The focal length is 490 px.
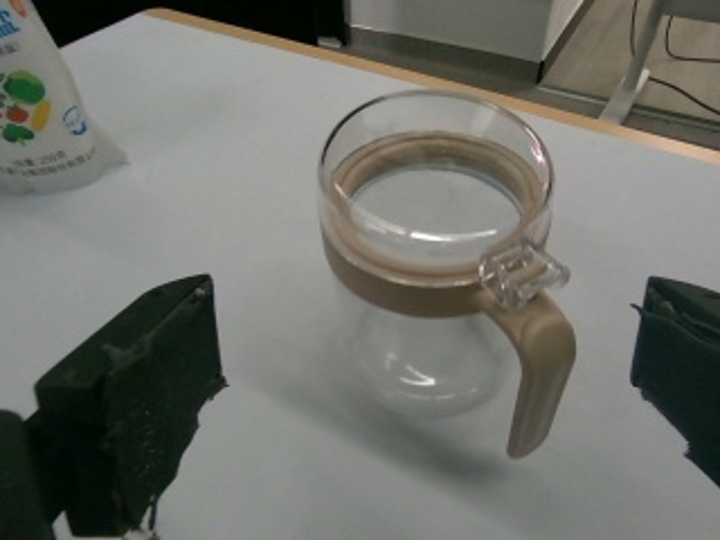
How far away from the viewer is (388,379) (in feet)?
0.748

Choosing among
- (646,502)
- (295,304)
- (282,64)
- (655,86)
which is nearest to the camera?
(646,502)

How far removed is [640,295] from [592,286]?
24mm

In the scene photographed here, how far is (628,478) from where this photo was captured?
19.0cm

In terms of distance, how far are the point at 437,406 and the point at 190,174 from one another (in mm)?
233

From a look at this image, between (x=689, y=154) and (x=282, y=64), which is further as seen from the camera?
(x=282, y=64)

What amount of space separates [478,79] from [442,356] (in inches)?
62.96

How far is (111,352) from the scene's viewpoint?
6.8cm

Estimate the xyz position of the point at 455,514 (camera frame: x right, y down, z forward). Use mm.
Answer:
(37, 95, 188)

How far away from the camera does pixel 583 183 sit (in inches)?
12.05

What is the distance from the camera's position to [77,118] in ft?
1.041

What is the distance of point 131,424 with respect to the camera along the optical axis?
0.068 m

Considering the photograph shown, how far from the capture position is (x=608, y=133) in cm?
35.2

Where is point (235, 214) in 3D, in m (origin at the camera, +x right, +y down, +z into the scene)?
(-0.078, -0.035, 0.310)

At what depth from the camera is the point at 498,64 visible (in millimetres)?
1613

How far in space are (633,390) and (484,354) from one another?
6.7 centimetres

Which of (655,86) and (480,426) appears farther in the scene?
(655,86)
